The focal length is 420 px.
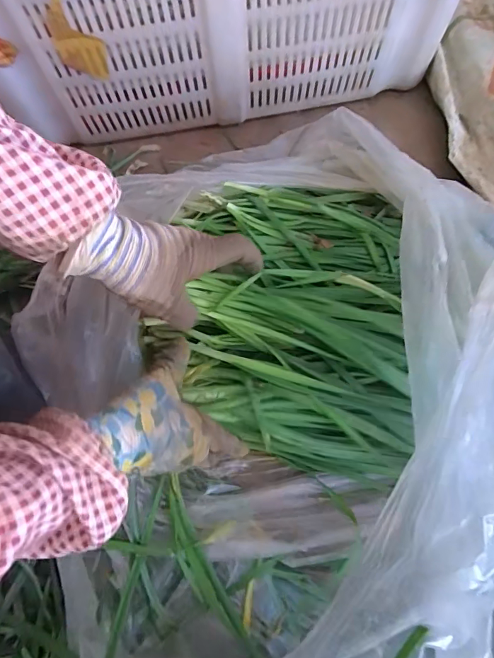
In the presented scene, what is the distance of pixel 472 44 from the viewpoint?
0.60 metres

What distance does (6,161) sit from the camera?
24.5cm

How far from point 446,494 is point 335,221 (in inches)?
11.94

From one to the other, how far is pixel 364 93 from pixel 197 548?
0.62 metres

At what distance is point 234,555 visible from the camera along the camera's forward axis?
0.39 metres

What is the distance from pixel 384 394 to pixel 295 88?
0.43 meters

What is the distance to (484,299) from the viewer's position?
0.967ft

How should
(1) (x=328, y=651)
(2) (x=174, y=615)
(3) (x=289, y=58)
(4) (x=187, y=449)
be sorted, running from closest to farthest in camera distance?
(1) (x=328, y=651), (4) (x=187, y=449), (2) (x=174, y=615), (3) (x=289, y=58)

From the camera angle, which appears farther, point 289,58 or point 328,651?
point 289,58

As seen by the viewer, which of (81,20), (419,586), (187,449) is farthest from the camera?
(81,20)

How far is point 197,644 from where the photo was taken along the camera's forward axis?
0.36 metres

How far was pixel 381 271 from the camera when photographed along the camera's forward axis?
0.45 m

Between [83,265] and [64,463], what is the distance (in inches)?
5.32

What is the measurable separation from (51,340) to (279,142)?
0.33 metres

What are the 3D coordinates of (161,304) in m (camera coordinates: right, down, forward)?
(-0.066, -0.019, 0.327)

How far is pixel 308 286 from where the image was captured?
410 millimetres

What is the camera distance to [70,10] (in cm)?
43.2

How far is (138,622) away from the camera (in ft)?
1.27

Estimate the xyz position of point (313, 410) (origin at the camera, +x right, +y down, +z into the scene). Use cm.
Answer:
(6.3, 7.7, 40.2)

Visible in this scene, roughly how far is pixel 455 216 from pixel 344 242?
108mm

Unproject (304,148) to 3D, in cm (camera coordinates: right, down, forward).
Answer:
(6.6, -20.8, 48.8)

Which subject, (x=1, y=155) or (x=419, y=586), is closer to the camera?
(x=419, y=586)

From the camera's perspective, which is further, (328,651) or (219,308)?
(219,308)
